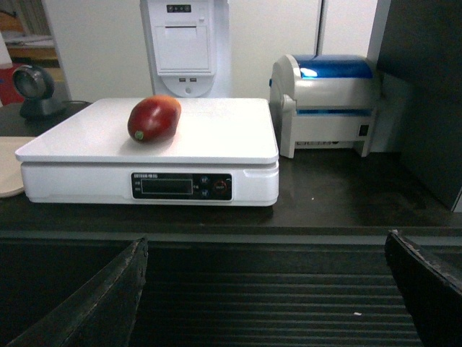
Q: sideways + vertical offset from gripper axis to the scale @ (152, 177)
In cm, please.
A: left: 12.1 cm, then down: 11.6 cm
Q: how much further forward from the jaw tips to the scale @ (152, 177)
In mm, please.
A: about 251 mm
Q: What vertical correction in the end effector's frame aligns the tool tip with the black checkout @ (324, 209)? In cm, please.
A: down: 17.8 cm
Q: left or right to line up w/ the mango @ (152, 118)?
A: left
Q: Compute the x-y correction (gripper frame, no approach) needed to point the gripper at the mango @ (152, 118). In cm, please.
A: left: 11.8 cm, then down: 4.7 cm
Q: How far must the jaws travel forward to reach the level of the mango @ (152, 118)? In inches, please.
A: about 11.0 in
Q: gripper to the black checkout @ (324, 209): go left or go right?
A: right
